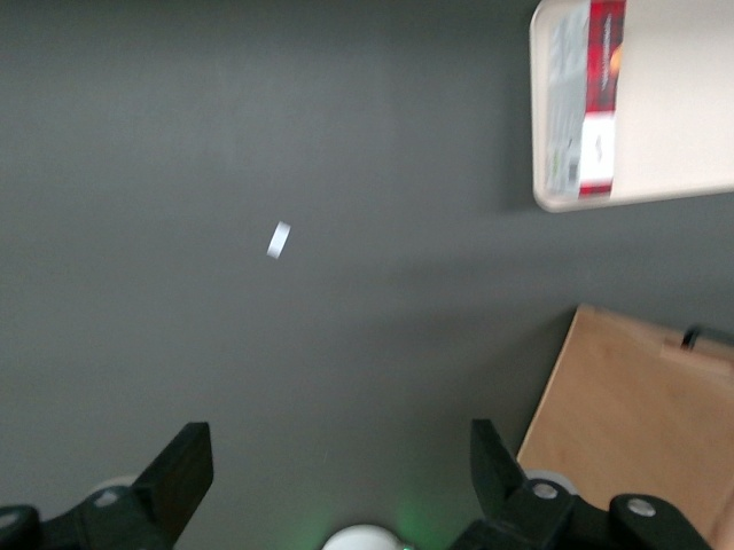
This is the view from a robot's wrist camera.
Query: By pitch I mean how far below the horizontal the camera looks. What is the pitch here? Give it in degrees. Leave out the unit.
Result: 75
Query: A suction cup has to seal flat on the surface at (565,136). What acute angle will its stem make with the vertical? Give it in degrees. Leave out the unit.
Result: 89
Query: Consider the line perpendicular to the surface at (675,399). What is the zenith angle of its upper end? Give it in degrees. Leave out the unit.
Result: 90
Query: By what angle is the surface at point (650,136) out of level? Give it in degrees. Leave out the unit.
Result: 0
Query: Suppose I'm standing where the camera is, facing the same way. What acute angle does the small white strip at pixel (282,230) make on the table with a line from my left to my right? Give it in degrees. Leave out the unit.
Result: 65
